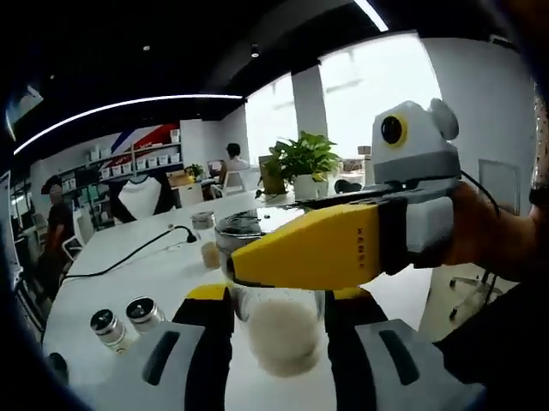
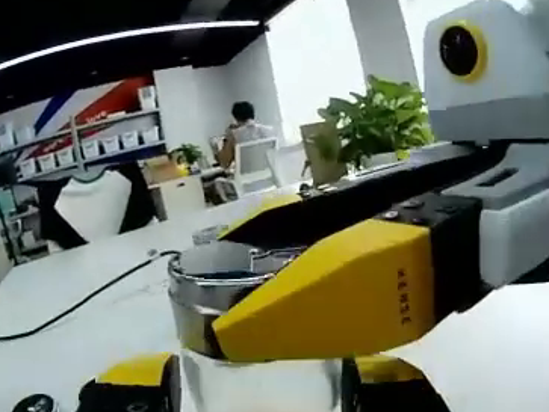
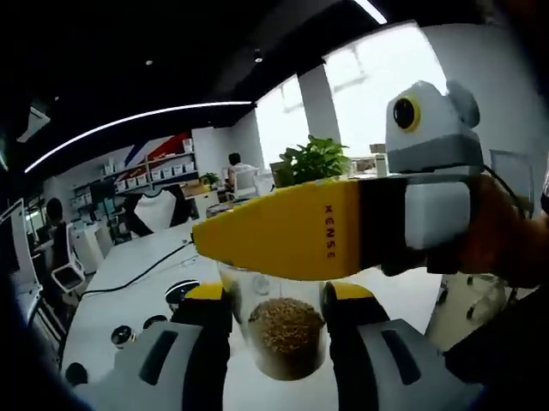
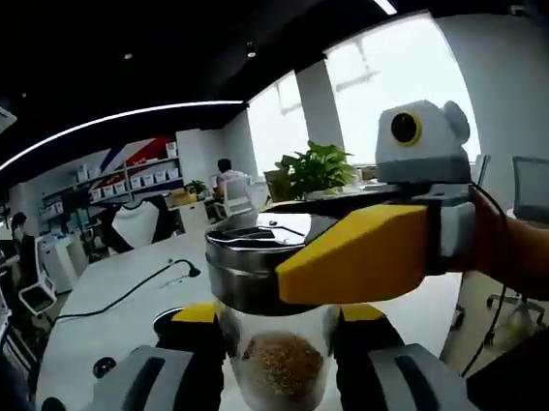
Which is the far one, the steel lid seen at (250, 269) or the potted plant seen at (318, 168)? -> the potted plant
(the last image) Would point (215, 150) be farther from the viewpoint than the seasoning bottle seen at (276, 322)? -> yes
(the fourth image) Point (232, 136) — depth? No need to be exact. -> ~509 centimetres
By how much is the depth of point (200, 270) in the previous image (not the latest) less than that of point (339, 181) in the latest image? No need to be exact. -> 46 centimetres
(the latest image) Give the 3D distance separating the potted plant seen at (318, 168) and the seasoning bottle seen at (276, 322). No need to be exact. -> ~88 centimetres
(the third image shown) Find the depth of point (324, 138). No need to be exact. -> ~277 centimetres
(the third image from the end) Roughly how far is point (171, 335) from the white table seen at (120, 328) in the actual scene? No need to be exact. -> ~10 centimetres
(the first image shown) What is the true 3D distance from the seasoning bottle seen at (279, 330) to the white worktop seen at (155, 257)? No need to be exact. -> ~44 centimetres
